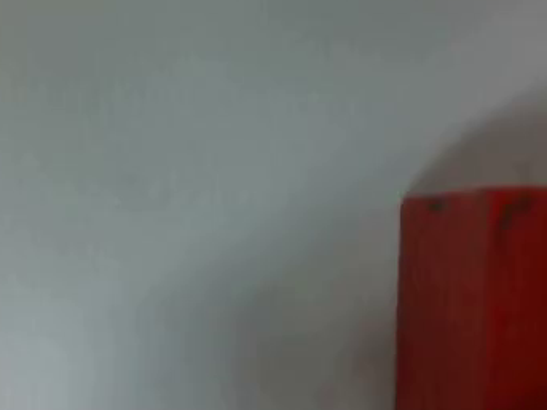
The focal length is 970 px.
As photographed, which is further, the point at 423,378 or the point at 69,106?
the point at 69,106

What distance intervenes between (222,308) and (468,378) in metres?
0.054

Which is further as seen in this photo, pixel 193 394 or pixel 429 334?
pixel 193 394

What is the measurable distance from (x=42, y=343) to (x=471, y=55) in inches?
3.26

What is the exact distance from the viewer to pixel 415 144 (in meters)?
0.159

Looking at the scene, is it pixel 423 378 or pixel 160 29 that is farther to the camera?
pixel 160 29

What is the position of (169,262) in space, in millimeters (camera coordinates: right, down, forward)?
(-17, 9, 155)

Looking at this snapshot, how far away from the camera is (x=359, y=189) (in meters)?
0.158

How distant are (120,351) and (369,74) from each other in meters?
0.060

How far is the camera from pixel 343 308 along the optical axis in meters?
0.157

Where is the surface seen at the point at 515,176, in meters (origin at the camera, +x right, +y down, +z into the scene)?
(0.038, -0.004, 0.159)

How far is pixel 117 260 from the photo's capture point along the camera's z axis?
15.4 cm

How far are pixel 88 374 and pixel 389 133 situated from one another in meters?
0.062

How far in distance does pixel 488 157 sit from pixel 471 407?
0.060 meters

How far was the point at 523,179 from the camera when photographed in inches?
6.27

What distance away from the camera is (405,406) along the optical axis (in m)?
0.145

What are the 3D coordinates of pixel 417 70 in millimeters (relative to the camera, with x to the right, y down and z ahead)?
(23, -21, 160)

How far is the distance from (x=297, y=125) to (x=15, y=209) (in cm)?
4.7

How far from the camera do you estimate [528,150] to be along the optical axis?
0.525 ft

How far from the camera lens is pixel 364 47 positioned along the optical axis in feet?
0.522

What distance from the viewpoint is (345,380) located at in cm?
15.6
